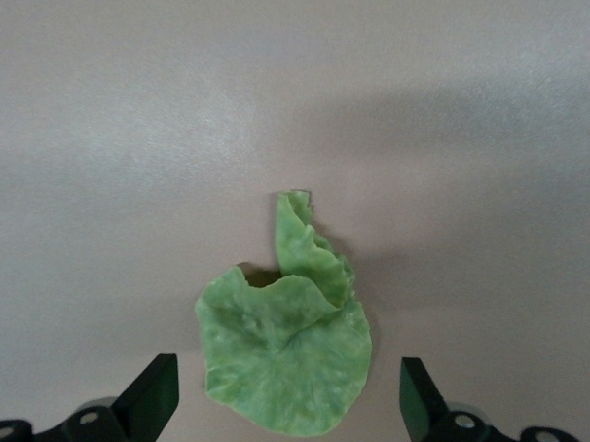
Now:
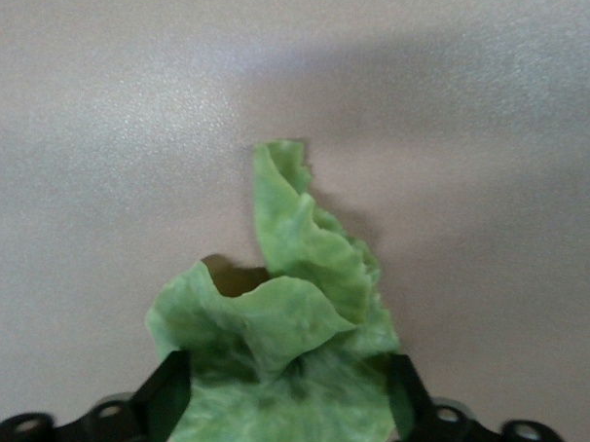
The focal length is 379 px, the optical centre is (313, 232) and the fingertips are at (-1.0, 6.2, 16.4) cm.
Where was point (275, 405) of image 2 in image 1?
[281, 368]
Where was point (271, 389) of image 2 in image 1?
[279, 355]
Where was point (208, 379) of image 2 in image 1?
[235, 348]
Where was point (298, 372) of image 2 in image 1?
[298, 343]
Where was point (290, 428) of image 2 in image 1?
[292, 386]
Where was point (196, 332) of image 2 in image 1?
[229, 314]
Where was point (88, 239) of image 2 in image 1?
[156, 249]
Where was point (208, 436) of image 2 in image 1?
[233, 392]
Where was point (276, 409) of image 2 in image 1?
[282, 371]
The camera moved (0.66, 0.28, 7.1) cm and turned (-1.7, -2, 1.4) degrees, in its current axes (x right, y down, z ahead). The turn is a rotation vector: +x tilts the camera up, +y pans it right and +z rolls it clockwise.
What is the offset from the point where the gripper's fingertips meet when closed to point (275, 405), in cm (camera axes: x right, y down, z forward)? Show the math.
In image 1: (281, 368)
Lens distortion: small
Corrected for the turn = (281, 368) rotated by (1.7, 2, -1.4) degrees = (298, 356)
Shift in y = 356 − 405 = -49 px
Pixels from centre = 356 − 232 = 124 px
Depth = (focal length × move down − pixels from centre × move ahead) ÷ shift = (379 × 0.28 − 124 × 7.1) ÷ (-49) = (106.12 − 880.4) ÷ (-49) = -774.28 ÷ (-49) = 15.8 cm
Right of the camera = (x − centre x) × depth ÷ focal length = (275 − 313) × 15.8 ÷ 379 = -1.6 cm
Down from the camera = (y − centre y) × depth ÷ focal length = (405 − 232) × 15.8 ÷ 379 = 7.2 cm
From the fingertips = (right, down, depth) − fingertips = (-1.6, 7.2, 15.8) − (-1.0, 6.2, 16.4) = (-0.6, 1.0, -0.6) cm
Between the fingers? yes
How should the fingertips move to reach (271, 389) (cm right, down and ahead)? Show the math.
In image 1: (279, 355)
Lens distortion: small
Corrected for the turn = (279, 355) rotated by (1.7, 2, -1.4) degrees = (295, 343)
Shift in y = 343 − 389 = -46 px
Pixels from centre = 343 − 232 = 111 px
Depth = (focal length × move down − pixels from centre × move ahead) ÷ shift = (379 × 0.28 − 111 × 7.1) ÷ (-46) = (106.12 − 788.1) ÷ (-46) = -681.98 ÷ (-46) = 14.8 cm
Right of the camera = (x − centre x) × depth ÷ focal length = (271 − 313) × 14.8 ÷ 379 = -1.6 cm
Down from the camera = (y − centre y) × depth ÷ focal length = (389 − 232) × 14.8 ÷ 379 = 6.1 cm
From the fingertips = (right, down, depth) − fingertips = (-1.6, 6.1, 14.8) − (-1.0, 6.2, 16.4) = (-0.6, -0.1, -1.6) cm
Between the fingers? yes
